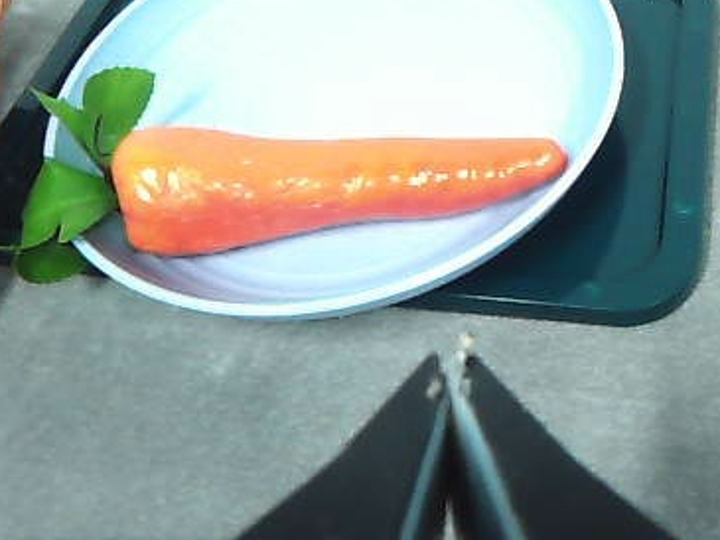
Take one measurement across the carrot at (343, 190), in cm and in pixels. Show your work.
True span ≈ 12.4 cm
Edge pixels: (117, 190), (527, 190)
Apparent span = 527 − 117 = 410 px
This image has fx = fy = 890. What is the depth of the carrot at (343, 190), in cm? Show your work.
Distance from the camera = focal length × true span ÷ apparent span = 890 × 12.4 ÷ 410 = 26.9 cm
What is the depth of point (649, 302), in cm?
25.9
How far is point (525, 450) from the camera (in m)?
0.098
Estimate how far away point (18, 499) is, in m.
0.260
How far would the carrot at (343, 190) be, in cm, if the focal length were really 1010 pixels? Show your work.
Distance from the camera = focal length × true span ÷ apparent span = 1010 × 12.4 ÷ 410 = 30.5 cm
